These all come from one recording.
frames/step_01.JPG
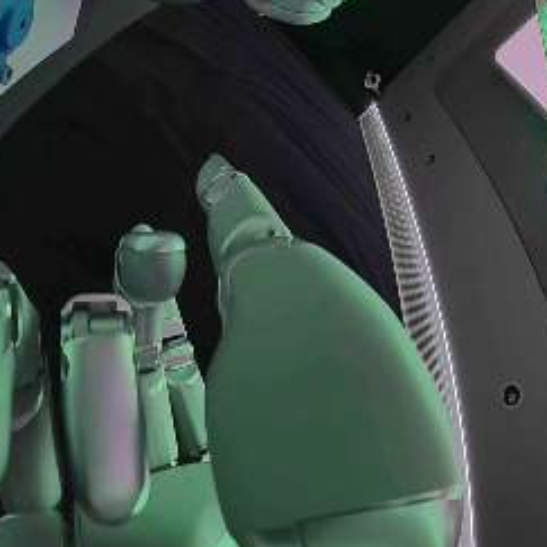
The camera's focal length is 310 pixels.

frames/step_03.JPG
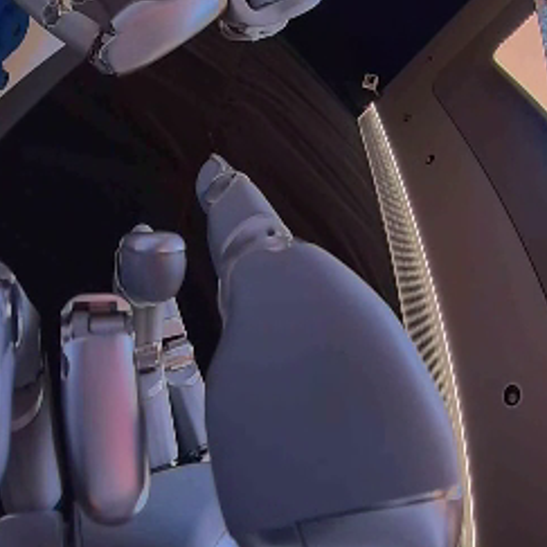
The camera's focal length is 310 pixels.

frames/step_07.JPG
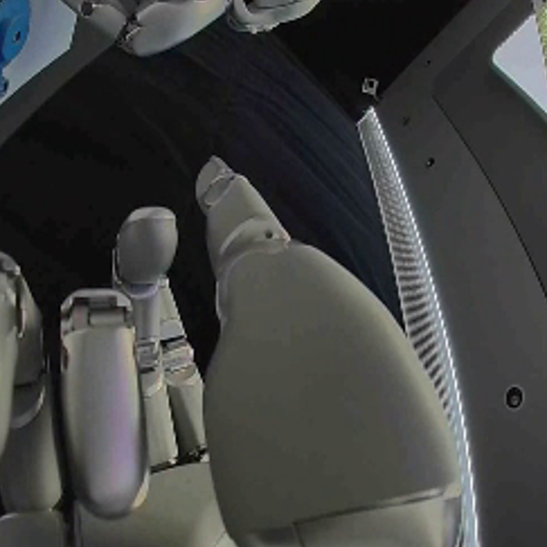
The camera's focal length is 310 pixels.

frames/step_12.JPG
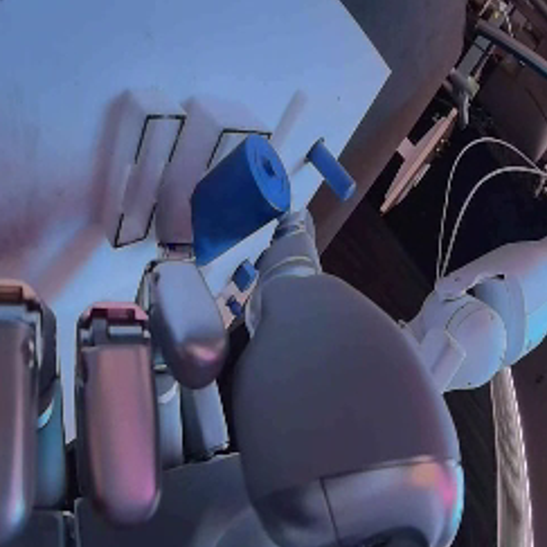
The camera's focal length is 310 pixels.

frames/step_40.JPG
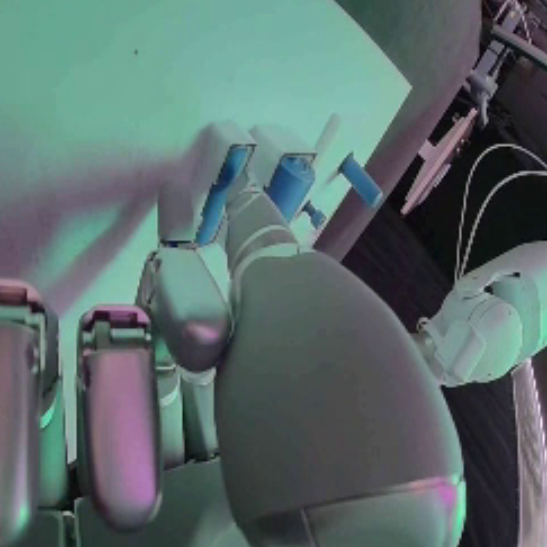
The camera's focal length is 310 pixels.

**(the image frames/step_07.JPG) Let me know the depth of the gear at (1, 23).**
About 0.5 feet.

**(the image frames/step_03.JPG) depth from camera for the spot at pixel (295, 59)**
About 8.1 feet.

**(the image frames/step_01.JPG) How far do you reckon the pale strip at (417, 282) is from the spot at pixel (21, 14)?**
About 6.6 feet.

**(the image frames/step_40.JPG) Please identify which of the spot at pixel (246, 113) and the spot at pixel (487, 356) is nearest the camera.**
The spot at pixel (246, 113).

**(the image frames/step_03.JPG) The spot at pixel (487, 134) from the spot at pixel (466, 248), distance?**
About 2.3 feet.

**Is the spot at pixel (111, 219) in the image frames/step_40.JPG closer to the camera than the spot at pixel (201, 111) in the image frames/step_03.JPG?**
Yes.

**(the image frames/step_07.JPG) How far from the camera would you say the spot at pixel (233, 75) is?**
About 5.1 feet.

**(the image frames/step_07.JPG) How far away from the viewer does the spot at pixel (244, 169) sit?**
About 4.1 feet.

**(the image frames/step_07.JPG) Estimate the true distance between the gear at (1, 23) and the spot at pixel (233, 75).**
About 5.2 feet.

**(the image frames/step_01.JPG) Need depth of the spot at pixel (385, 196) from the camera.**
About 7.7 feet.

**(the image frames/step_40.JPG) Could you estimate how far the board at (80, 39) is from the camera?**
About 0.2 feet.

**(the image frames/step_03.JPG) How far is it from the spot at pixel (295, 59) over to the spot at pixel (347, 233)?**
About 5.0 feet.

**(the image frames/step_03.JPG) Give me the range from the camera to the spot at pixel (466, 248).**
About 5.3 feet.

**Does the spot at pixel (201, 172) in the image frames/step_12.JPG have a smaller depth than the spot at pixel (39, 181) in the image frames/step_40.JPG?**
No.

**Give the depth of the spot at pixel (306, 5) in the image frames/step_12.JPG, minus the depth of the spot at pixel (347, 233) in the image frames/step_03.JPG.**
-5.3 feet.

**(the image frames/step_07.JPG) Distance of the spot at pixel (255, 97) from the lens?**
About 5.4 feet.

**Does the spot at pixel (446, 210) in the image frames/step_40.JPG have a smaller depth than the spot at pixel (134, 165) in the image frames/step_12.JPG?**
No.

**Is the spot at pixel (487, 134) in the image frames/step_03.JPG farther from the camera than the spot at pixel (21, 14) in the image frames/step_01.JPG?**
Yes.

